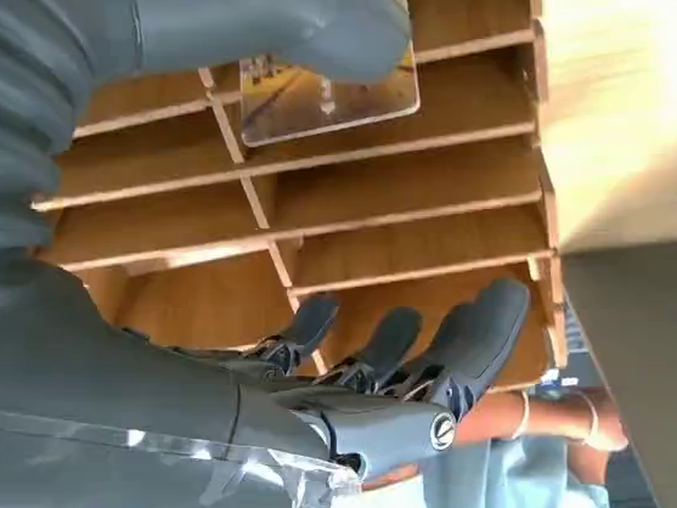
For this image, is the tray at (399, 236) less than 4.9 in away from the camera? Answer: nope
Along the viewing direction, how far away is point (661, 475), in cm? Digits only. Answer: 18.4
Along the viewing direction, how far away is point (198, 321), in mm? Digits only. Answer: 249
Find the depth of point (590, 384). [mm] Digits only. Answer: 534
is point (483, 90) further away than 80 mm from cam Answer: yep
